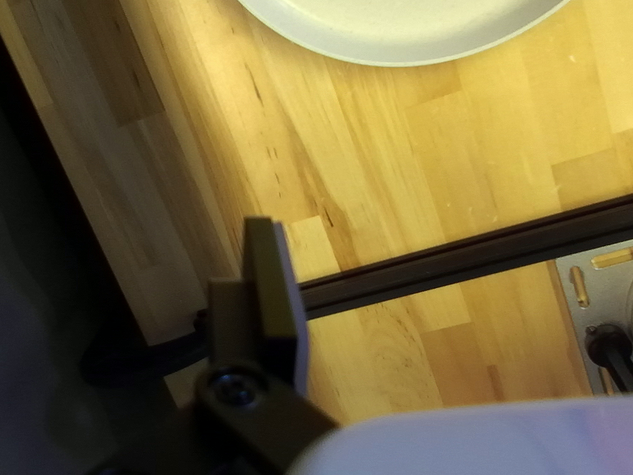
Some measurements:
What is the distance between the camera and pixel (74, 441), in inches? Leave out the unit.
23.5

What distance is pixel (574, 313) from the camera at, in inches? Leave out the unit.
20.3

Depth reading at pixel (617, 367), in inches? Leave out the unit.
20.4

